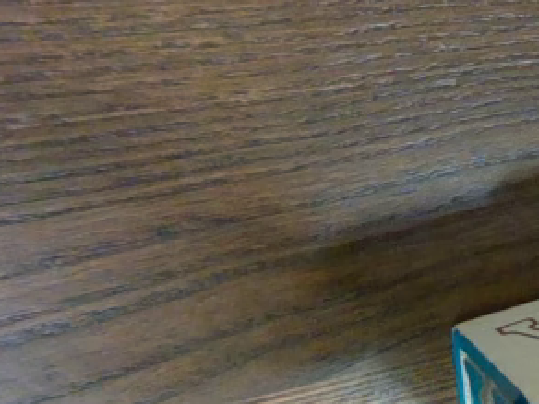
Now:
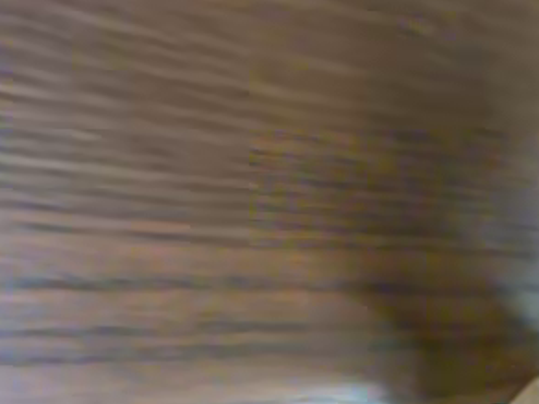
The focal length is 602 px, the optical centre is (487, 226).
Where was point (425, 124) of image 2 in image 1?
out of view
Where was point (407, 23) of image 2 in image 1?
out of view
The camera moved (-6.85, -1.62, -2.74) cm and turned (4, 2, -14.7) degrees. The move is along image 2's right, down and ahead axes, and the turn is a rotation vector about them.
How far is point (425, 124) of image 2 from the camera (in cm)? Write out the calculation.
Match in image 1: out of view, so can't triangulate
Depth ≈ 9.1 cm
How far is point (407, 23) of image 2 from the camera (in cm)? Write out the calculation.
Match in image 1: out of view, so can't triangulate
Depth ≈ 8.5 cm
